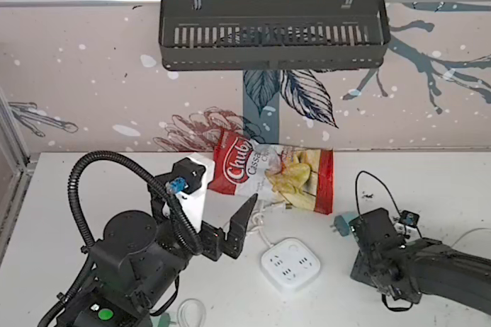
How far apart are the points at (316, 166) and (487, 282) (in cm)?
61.9
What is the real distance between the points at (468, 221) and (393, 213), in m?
0.305
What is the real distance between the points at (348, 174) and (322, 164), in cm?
7.1
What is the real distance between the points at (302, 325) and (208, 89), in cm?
55.1
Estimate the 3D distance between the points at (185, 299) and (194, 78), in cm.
47.7
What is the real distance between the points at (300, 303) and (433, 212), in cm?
37.1
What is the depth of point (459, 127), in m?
1.227
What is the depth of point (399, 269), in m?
0.721
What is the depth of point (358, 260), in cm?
93.5
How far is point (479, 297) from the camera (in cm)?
58.4
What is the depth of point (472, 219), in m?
1.106
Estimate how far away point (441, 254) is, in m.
0.674
